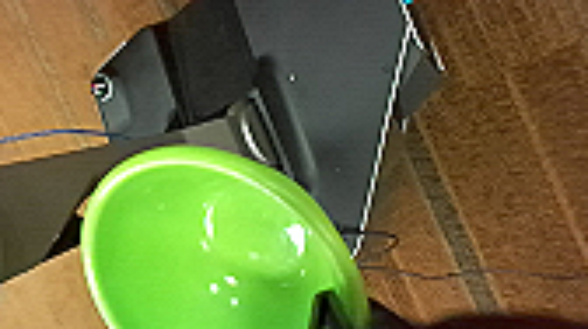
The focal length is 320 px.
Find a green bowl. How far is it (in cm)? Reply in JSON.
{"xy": [222, 250], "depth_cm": 16.6}
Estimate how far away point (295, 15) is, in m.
0.471
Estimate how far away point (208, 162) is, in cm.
12.9
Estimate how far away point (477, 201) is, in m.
0.690
